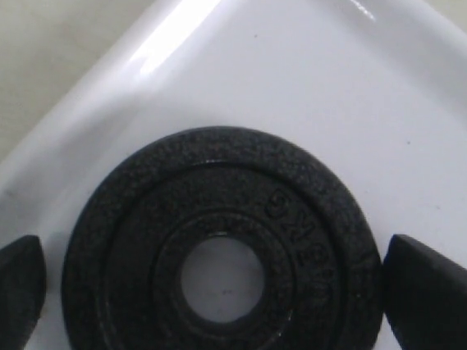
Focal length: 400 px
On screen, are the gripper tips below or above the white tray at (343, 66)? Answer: below
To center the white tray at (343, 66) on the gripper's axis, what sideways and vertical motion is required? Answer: 4.3 cm right; 5.2 cm up
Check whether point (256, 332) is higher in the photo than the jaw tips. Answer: no
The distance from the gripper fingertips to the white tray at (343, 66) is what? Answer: approx 7.7 cm
